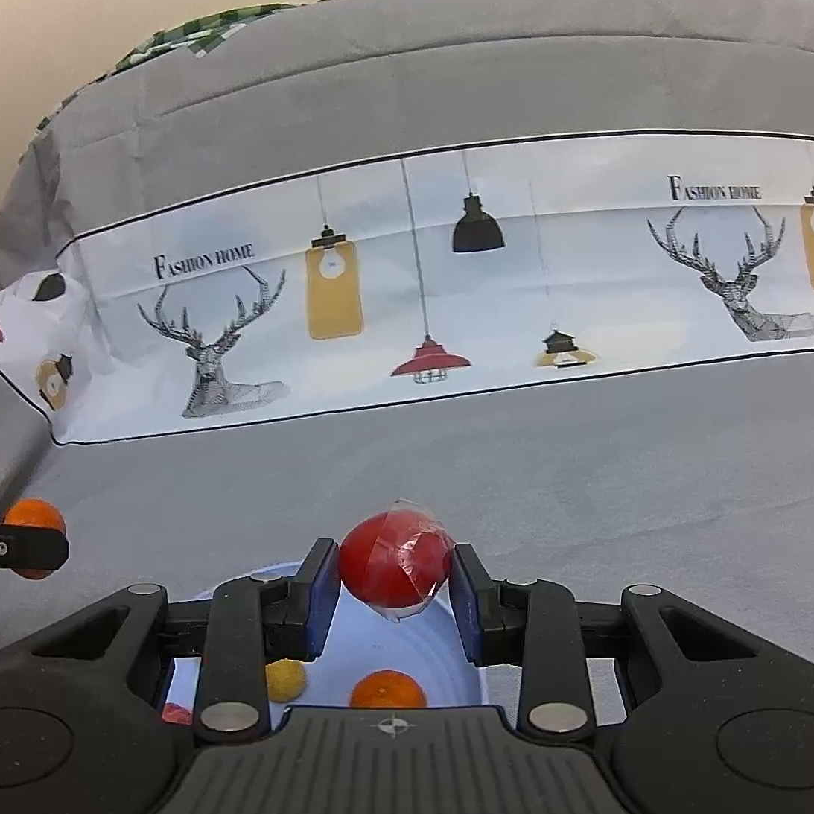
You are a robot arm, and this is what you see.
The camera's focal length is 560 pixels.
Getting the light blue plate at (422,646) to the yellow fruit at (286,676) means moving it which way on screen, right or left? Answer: Left.
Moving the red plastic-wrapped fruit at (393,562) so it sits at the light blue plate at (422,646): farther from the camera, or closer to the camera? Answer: Farther.
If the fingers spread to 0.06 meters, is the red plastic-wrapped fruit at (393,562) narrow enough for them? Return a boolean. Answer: True
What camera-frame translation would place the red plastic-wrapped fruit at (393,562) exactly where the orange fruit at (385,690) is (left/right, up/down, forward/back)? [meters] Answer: Left: 0.004 meters, down: 0.090 meters, forward: 0.106 meters.
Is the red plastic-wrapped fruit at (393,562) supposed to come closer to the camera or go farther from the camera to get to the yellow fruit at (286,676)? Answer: Farther.
